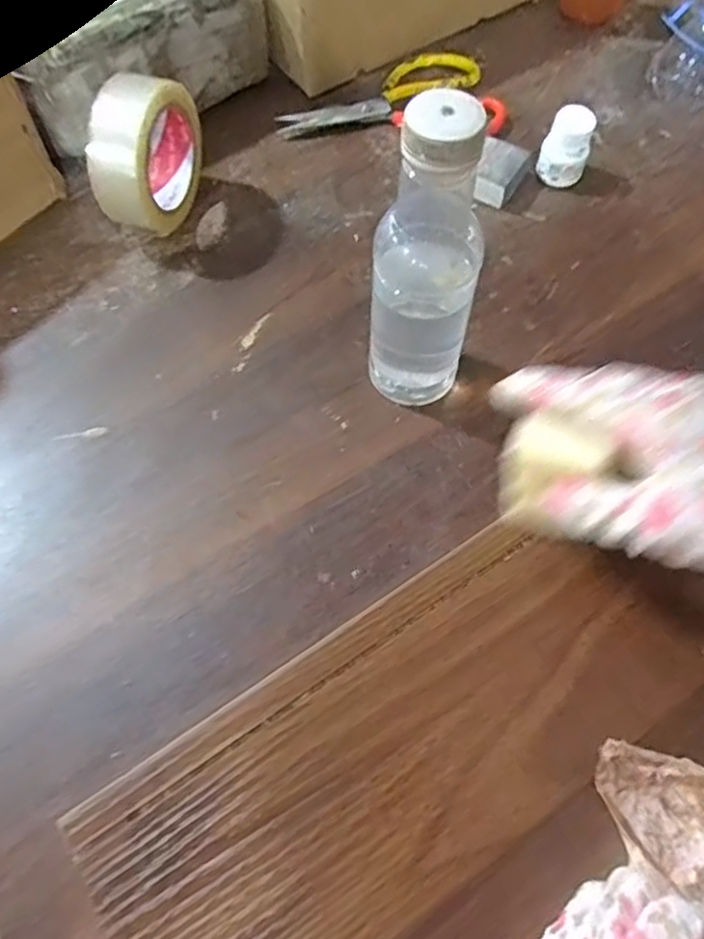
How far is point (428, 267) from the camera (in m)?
0.373
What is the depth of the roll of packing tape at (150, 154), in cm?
52.3
